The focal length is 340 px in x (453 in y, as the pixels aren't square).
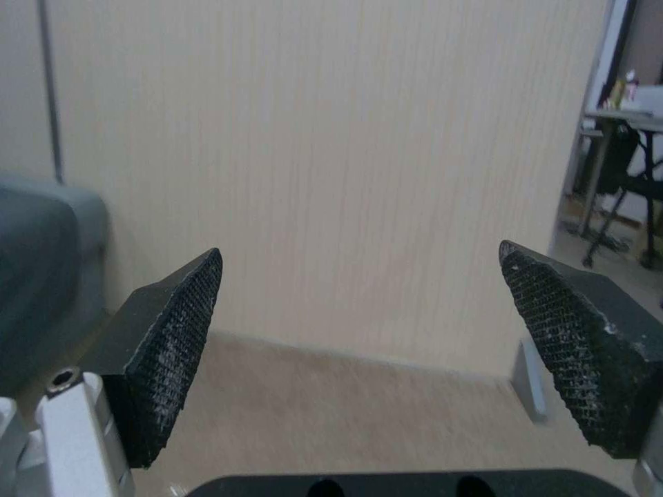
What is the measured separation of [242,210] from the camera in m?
0.826

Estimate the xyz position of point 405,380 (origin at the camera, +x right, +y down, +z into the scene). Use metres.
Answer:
(0.187, 0.251, 0.876)

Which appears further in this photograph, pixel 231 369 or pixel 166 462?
pixel 231 369

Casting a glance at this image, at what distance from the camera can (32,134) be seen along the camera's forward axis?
814 mm

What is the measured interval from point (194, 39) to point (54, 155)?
0.433m

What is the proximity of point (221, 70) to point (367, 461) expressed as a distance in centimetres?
68.5

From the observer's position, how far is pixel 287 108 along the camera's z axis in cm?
74.1

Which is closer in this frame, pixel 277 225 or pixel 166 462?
pixel 166 462

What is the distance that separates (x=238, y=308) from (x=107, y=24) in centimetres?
56.9

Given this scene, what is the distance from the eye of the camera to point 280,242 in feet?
2.766

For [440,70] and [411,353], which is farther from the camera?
[411,353]

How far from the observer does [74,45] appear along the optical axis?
29.30 inches

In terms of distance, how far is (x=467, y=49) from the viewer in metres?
0.699

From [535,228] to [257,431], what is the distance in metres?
0.697

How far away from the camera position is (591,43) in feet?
2.273

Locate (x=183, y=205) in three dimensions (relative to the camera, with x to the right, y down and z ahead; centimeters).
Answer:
(-37.2, -8.6, 83.7)

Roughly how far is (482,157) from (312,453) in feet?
1.935

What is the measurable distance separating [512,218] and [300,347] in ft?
1.911

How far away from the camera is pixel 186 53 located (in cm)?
72.9

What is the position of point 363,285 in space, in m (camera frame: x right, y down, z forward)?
(0.076, 0.065, 0.858)

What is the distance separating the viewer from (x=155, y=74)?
0.747 meters
